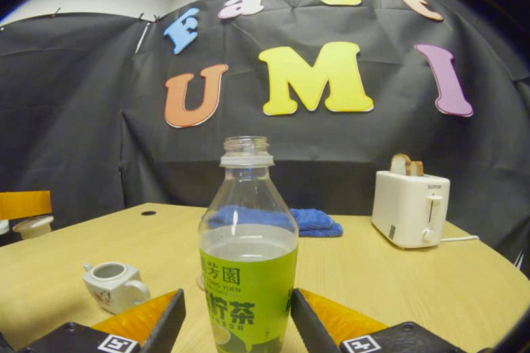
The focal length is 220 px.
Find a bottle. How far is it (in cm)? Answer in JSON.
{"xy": [249, 230], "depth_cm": 12.2}
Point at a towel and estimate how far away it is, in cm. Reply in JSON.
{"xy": [315, 223], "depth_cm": 49.6}
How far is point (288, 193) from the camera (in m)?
0.694
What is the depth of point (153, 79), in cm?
96.5
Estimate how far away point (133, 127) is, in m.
1.033
